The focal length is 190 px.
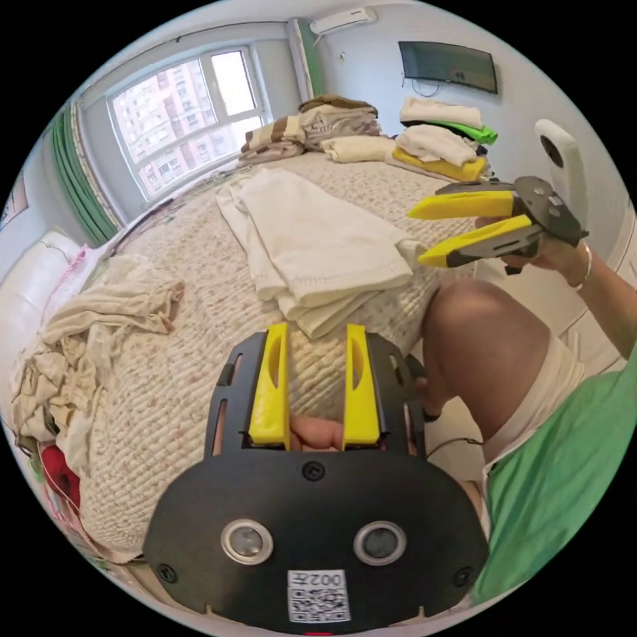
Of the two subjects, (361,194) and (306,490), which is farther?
(361,194)

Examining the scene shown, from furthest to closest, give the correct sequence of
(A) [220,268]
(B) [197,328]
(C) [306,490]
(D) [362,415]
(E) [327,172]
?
1. (E) [327,172]
2. (A) [220,268]
3. (B) [197,328]
4. (D) [362,415]
5. (C) [306,490]

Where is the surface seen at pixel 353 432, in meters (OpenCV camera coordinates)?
(0.012, 0.040, 0.062)

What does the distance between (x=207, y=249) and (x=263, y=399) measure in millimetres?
339

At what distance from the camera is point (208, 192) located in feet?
2.000

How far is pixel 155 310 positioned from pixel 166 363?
0.240ft

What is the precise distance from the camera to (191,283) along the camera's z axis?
0.240m

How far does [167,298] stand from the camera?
198 mm

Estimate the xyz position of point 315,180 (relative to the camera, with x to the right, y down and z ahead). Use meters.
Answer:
(-0.017, -0.384, 0.413)

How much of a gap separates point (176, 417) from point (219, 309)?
0.415ft

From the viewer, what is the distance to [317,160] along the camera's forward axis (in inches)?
22.99

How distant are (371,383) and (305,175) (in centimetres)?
61.1

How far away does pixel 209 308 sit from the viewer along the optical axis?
200 millimetres

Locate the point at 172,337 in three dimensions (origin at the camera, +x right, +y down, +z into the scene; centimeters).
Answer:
(-18.7, 1.6, 19.1)

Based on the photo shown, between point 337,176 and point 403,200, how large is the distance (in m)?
0.233

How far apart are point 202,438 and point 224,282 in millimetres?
186

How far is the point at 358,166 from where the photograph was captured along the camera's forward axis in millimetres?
450

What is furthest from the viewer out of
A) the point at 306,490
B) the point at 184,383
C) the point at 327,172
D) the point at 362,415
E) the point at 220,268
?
the point at 327,172

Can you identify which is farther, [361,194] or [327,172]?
[327,172]

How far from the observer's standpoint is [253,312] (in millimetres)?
187

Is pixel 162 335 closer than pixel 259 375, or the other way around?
pixel 259 375

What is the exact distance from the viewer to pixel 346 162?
19.45 inches

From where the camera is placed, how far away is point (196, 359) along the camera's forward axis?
0.557ft
